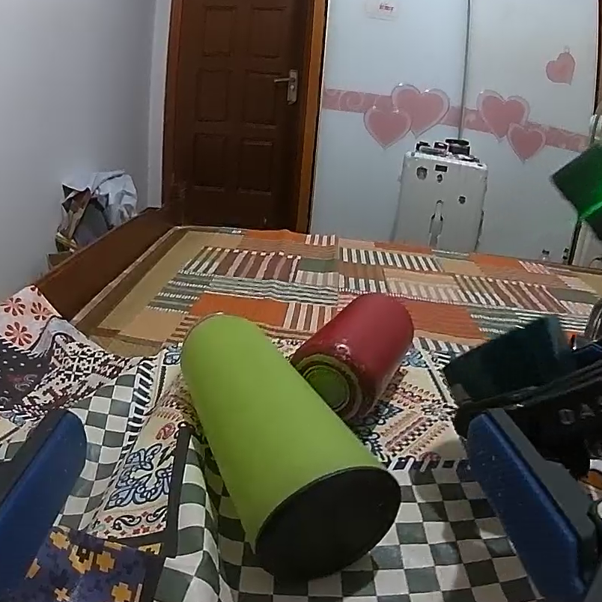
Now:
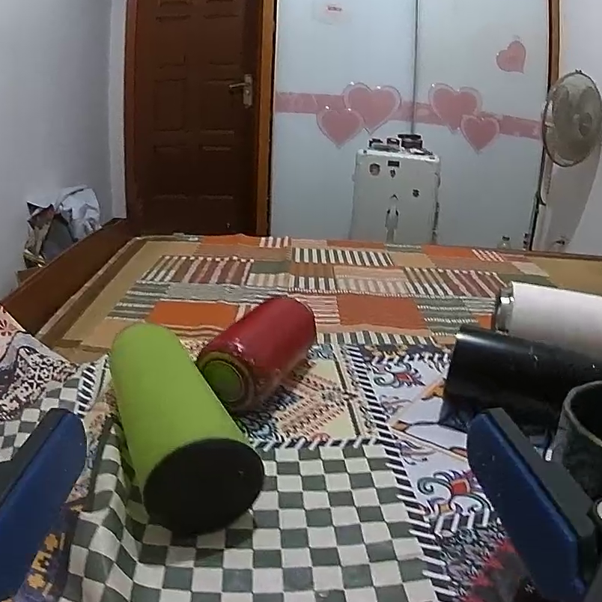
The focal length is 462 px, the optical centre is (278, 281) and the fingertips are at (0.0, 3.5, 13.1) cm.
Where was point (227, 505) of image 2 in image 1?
[351, 545]
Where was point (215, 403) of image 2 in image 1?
[333, 418]
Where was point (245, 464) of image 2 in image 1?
[385, 496]
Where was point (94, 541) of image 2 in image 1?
[188, 598]
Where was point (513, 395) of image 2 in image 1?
out of view
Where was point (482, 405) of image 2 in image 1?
[593, 425]
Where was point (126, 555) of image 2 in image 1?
out of view
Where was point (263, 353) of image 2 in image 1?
[369, 358]
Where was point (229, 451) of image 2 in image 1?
[373, 482]
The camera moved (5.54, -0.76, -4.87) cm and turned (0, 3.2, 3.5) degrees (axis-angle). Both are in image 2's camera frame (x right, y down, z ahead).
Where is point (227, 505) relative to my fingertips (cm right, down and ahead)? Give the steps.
Same point in image 1: (351, 545)
Lens distortion: too large to triangulate
Depth ≈ 22.2 cm
Right of the camera ≈ -2.7 cm
Down from the camera ≈ 11.8 cm
From the fingertips = (right, down, depth) - fingertips = (-2.7, 11.8, 22.2) - (0.0, 3.5, 13.1) = (-2.7, 8.3, 9.1) cm
Between the fingers? no
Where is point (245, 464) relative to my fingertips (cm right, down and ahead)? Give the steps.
Same point in image 1: (385, 496)
Lens distortion: too large to triangulate
Depth ≈ 22.1 cm
Right of the camera ≈ -1.7 cm
Down from the camera ≈ 9.3 cm
From the fingertips = (right, down, depth) - fingertips = (-1.7, 9.3, 22.1) - (0.0, 3.5, 13.1) = (-1.7, 5.8, 9.0) cm
Between the fingers? no
